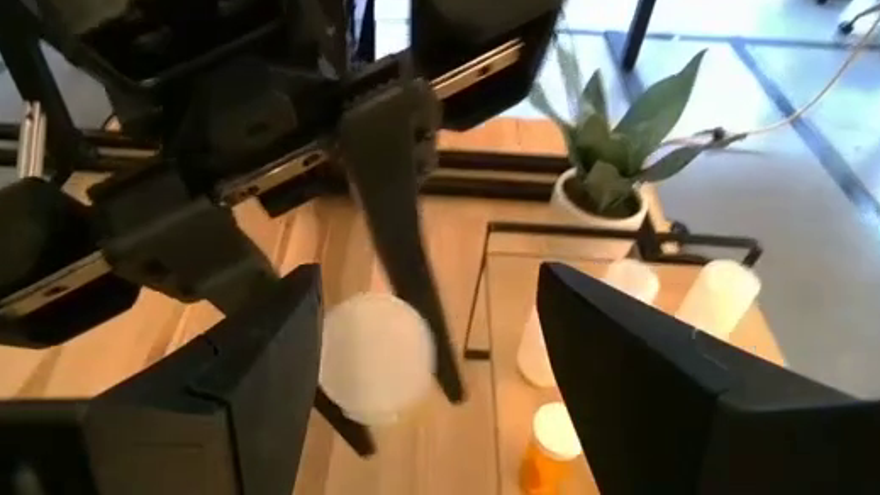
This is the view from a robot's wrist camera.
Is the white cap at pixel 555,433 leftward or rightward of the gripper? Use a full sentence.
To bring the tool in line with the white cap at pixel 555,433, nudge it right.

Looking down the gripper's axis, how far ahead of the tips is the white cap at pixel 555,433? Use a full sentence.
The white cap at pixel 555,433 lies ahead of the gripper tips, along the gripper axis, by 0.112 m.

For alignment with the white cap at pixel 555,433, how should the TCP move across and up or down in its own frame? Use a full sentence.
To line the gripper up with the white cap at pixel 555,433 in its own frame, it should move 0.071 m to the right and 0.148 m down.

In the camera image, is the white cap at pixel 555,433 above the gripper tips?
No.

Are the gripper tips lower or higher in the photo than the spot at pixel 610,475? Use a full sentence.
The gripper tips are higher in the photo.

